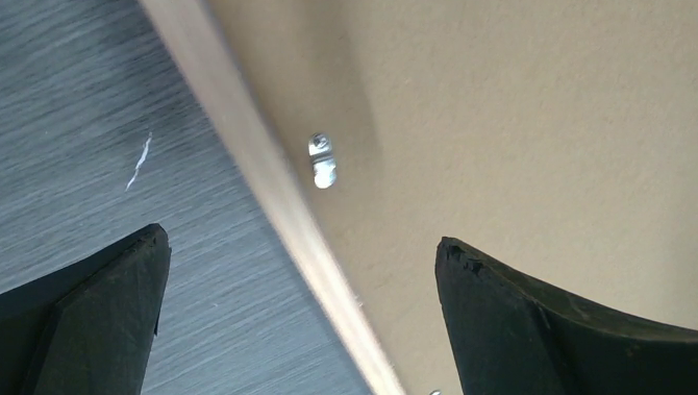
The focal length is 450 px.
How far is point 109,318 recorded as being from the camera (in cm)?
10.2

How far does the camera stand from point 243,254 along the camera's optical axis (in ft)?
0.661

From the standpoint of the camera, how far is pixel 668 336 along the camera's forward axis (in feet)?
0.222

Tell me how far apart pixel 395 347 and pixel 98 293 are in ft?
0.664

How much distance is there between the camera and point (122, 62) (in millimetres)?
146

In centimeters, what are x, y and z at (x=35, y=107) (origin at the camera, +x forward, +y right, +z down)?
(14.3, -10.7, -3.0)

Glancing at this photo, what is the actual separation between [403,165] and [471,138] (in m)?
0.034

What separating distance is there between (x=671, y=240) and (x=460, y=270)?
0.800 feet

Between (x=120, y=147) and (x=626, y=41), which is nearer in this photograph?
(x=120, y=147)

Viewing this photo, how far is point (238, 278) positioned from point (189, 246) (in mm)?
30

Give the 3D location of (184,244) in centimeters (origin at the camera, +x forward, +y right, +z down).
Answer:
(18.9, -7.1, 2.0)

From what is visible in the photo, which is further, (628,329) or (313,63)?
(313,63)

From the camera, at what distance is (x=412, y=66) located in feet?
0.597

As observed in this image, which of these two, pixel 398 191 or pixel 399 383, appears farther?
pixel 399 383

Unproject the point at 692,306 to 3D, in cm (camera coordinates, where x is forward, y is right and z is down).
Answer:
(34.8, 24.9, 7.9)

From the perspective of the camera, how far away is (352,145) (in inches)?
7.55

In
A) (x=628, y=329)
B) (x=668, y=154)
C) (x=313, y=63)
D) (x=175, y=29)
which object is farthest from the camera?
(x=668, y=154)

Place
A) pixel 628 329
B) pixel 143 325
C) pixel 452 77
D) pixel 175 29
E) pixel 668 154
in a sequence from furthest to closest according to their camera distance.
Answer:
pixel 668 154
pixel 452 77
pixel 175 29
pixel 143 325
pixel 628 329

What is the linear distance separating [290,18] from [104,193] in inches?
3.80

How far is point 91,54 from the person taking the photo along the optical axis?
141 mm

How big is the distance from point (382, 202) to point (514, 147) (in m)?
0.069

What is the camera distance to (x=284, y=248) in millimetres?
207

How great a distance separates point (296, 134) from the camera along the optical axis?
181 millimetres
